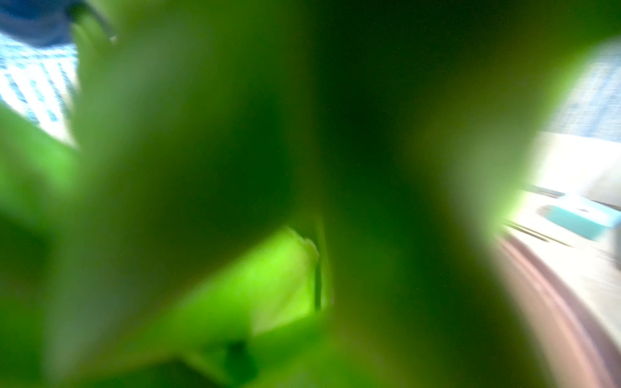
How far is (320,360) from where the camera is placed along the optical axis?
68mm

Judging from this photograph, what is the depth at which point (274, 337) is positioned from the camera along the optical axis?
0.194ft

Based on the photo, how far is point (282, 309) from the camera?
6.3 cm

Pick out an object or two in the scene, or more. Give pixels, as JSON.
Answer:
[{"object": "tulip leaves", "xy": [201, 168]}]

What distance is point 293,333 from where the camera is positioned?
5.6 centimetres
